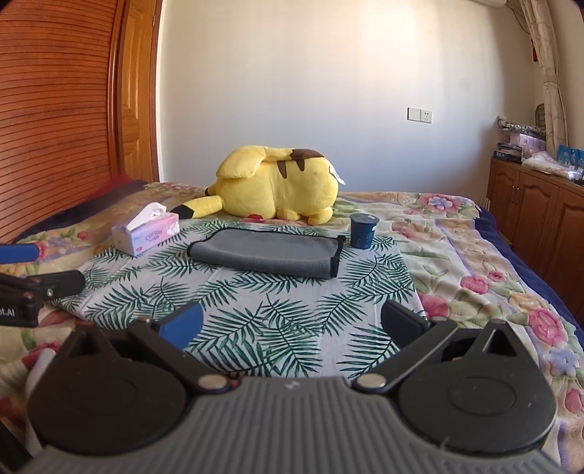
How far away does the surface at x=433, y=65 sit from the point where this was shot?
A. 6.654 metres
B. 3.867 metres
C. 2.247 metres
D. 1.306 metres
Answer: D
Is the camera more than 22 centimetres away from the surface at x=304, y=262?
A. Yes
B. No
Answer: A
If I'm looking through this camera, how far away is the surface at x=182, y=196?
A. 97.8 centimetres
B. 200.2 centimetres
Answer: A
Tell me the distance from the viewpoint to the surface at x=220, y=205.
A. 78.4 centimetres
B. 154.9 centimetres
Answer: A
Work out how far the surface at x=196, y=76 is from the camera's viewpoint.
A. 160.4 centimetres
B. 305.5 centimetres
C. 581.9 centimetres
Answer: A
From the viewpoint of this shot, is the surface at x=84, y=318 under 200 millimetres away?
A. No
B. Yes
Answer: A
